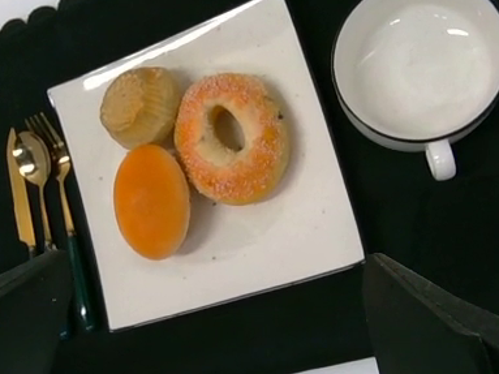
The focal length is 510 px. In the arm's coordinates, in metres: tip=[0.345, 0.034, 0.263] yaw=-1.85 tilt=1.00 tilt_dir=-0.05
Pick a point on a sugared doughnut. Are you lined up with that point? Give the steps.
Sugared doughnut: at (229, 175)
Spot straight below the gripper: (336, 251)
Gap right in the picture ≈ -0.070 m
Gap up in the picture ≈ 0.054 m
Picture right, in the arm's axes = (cos(yaw), sin(yaw)) = (cos(-1.85), sin(-1.85)) = (-0.276, -0.961)
Picture up, in the arm's axes = (-sin(yaw), cos(yaw)) = (0.961, -0.276)
Move = gap right * picture right + gap up * picture up = -0.070 * (-0.276, -0.961) + 0.054 * (0.961, -0.276) = (0.071, 0.052) m
Goal = tip + move = (0.345, 0.034) + (0.071, 0.052) = (0.416, 0.086) m
Distance to move = sqrt(0.071^2 + 0.052^2) = 0.088 m
Lined up (within 0.02 m)? 0.088 >= 0.02, so no
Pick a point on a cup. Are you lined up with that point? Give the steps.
Cup: at (421, 52)
Spot straight below the gripper: (336, 251)
Gap right in the picture ≈ 0.060 m
Gap up in the picture ≈ 0.138 m
Picture right, in the arm's axes = (cos(yaw), sin(yaw)) = (cos(-1.85), sin(-1.85)) = (-0.276, -0.961)
Picture up, in the arm's axes = (-sin(yaw), cos(yaw)) = (0.961, -0.276)
Move = gap right * picture right + gap up * picture up = 0.060 * (-0.276, -0.961) + 0.138 * (0.961, -0.276) = (0.116, -0.096) m
Goal = tip + move = (0.345, 0.034) + (0.116, -0.096) = (0.461, -0.062) m
Distance to move = sqrt(0.116^2 + (-0.096)^2) = 0.151 m
Lined up (within 0.02 m)? 0.151 >= 0.02, so no
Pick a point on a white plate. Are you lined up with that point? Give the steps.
White plate: at (299, 235)
Spot straight below the gripper: (336, 251)
Gap right in the picture ≈ -0.027 m
Gap up in the picture ≈ 0.012 m
Picture right, in the arm's axes = (cos(yaw), sin(yaw)) = (cos(-1.85), sin(-1.85)) = (-0.276, -0.961)
Picture up, in the arm's axes = (-sin(yaw), cos(yaw)) = (0.961, -0.276)
Move = gap right * picture right + gap up * picture up = -0.027 * (-0.276, -0.961) + 0.012 * (0.961, -0.276) = (0.019, 0.023) m
Goal = tip + move = (0.345, 0.034) + (0.019, 0.023) = (0.364, 0.057) m
Distance to move = sqrt(0.019^2 + 0.023^2) = 0.030 m
Lined up (within 0.02 m)? 0.030 >= 0.02, so no
